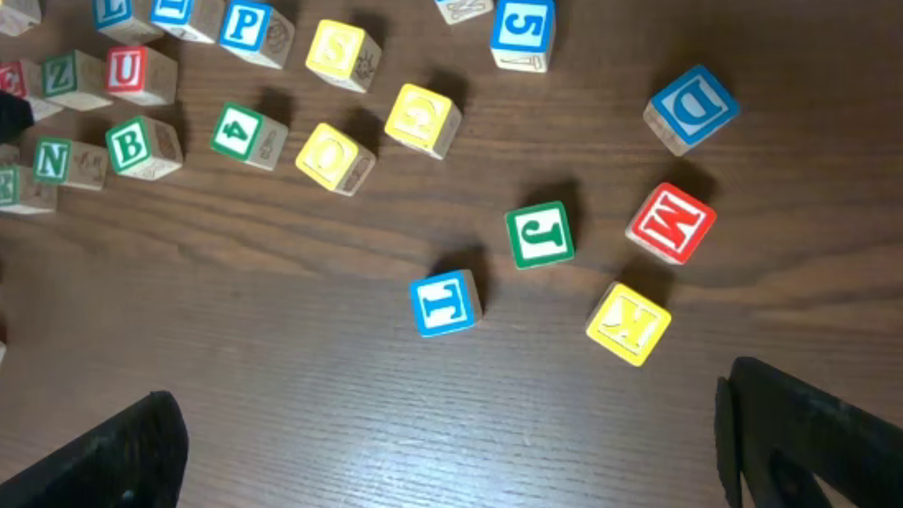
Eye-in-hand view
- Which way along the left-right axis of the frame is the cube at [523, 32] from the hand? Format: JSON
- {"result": "right"}
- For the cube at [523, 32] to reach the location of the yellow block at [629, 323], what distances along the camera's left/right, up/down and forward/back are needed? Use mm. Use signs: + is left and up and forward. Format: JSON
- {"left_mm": -48, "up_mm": -149, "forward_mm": -22}
